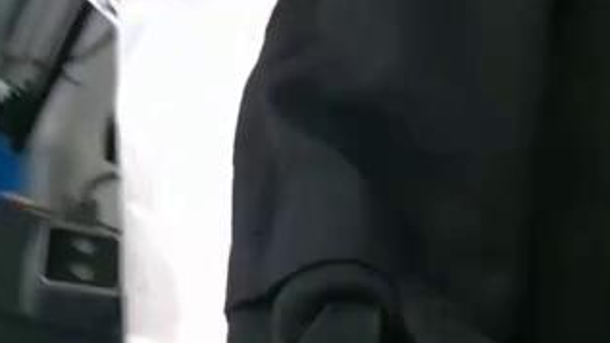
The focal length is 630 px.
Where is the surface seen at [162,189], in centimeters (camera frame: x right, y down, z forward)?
(-7.2, 0.9, 31.9)

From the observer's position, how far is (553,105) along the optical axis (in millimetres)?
146

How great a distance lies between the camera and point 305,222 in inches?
4.29

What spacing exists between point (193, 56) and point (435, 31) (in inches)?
8.86

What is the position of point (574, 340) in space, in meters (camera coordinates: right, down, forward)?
(0.056, 0.035, 0.126)

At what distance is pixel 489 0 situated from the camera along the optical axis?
0.15 meters

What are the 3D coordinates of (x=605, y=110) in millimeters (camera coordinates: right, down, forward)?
(67, -14, 137)

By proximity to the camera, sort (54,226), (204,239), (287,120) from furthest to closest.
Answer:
(54,226), (204,239), (287,120)

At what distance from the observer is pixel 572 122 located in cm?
14.1

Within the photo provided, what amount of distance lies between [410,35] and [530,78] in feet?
0.10

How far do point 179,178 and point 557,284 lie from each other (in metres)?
0.21

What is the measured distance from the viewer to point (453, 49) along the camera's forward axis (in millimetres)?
142

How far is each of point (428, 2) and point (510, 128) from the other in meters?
0.04

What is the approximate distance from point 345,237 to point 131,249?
0.24 metres

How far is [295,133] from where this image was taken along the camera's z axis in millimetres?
125

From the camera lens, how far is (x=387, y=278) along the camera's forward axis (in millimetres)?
99

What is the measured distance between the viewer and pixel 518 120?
13.9 centimetres

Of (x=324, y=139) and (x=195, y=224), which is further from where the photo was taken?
(x=195, y=224)

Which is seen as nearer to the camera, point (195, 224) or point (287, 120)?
point (287, 120)

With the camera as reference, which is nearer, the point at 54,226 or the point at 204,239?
the point at 204,239

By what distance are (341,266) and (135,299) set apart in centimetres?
22.6

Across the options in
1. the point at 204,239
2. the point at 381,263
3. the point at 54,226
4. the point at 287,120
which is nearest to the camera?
the point at 381,263

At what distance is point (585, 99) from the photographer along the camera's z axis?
0.14 m
